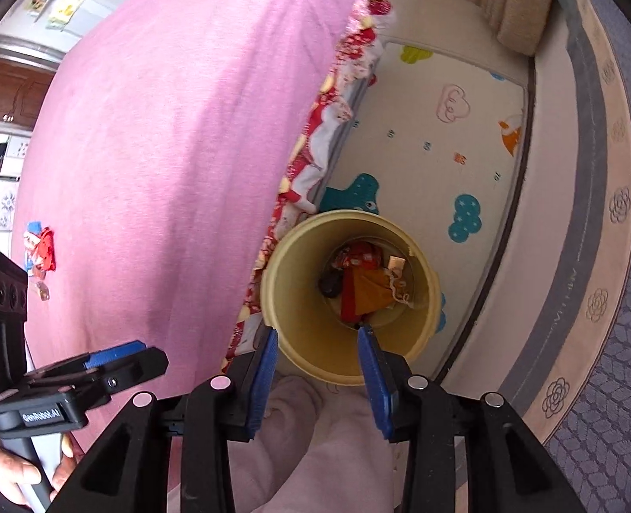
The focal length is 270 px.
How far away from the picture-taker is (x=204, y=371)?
40.7 centimetres

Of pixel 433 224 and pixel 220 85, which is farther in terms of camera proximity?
pixel 433 224

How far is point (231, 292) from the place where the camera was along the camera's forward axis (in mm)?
393

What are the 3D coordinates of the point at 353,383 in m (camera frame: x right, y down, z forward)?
(0.062, 0.209, 0.399)

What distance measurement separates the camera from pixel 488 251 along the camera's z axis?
0.554 metres

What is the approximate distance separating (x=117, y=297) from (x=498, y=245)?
0.743 m

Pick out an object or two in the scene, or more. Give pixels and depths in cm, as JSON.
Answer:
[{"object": "pink bedspread", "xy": [165, 150], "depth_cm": 22.8}, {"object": "cartoon play mat", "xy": [446, 141], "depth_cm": 58.2}]

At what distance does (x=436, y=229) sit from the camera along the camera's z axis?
599 mm

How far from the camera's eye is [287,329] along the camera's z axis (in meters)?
0.461

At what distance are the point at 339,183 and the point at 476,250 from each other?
39.0 centimetres

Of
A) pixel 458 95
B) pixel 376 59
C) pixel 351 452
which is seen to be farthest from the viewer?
pixel 376 59

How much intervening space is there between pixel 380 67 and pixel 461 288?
66.6 centimetres

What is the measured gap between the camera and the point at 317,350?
0.479 meters

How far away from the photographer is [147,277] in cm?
25.5

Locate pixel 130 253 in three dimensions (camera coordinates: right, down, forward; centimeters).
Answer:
(-20.4, -0.5, 24.2)

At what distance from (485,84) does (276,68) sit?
0.649 m

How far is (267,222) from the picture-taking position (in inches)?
15.34

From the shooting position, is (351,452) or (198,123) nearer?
(198,123)
